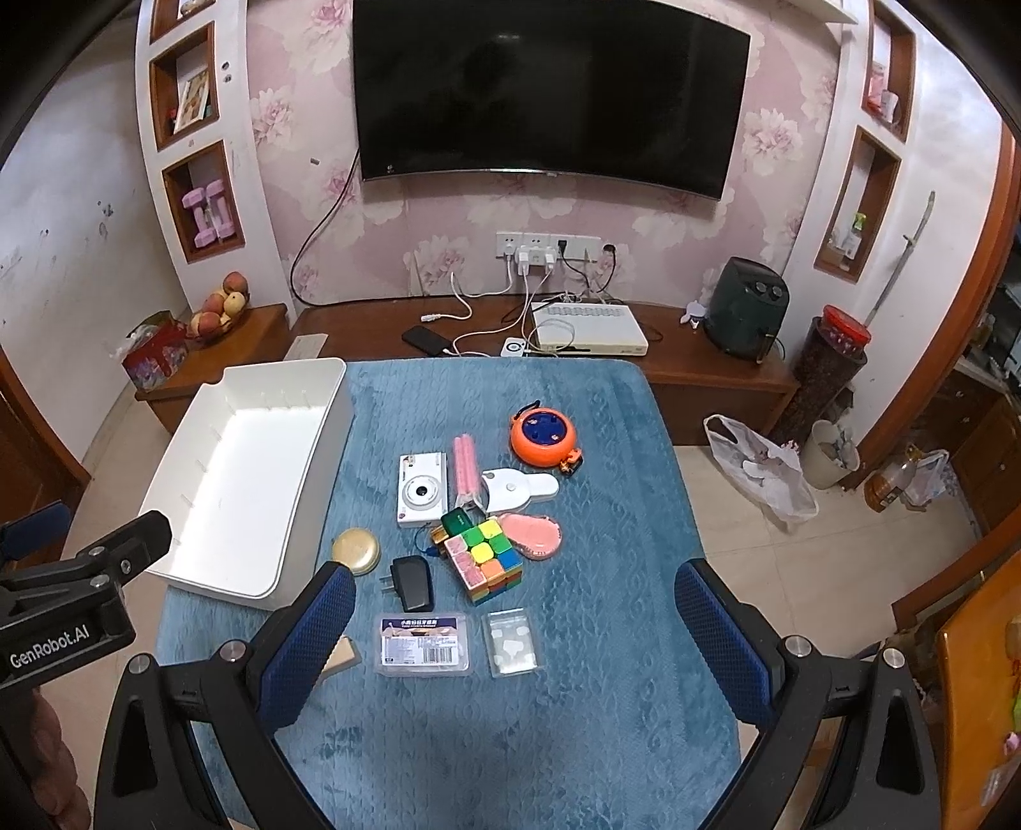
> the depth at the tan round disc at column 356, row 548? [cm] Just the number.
38
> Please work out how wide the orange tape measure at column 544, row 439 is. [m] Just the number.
0.09
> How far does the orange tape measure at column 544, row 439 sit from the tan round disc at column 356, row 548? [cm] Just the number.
24
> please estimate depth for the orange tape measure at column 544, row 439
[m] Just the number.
0.45
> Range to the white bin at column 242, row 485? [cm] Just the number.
43
